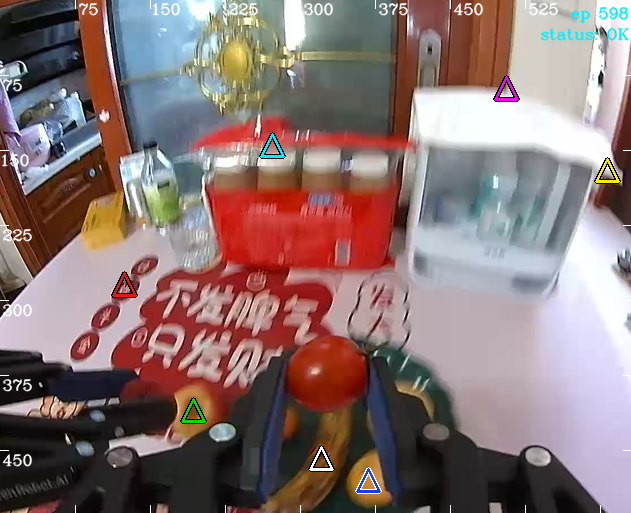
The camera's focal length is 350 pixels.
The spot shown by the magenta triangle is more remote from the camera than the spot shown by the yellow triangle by 14.3 centimeters.
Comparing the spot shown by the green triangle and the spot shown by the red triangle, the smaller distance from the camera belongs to the spot shown by the green triangle.
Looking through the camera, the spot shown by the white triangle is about 28.9 centimeters away.
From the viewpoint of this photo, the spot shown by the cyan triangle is 47.6 centimeters away.
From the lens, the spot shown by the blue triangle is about 26.1 centimeters away.
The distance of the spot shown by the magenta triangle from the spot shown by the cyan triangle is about 39.4 centimeters.
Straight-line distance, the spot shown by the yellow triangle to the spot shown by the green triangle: 57.7 centimeters.
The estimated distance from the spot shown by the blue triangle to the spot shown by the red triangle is 52.8 centimeters.
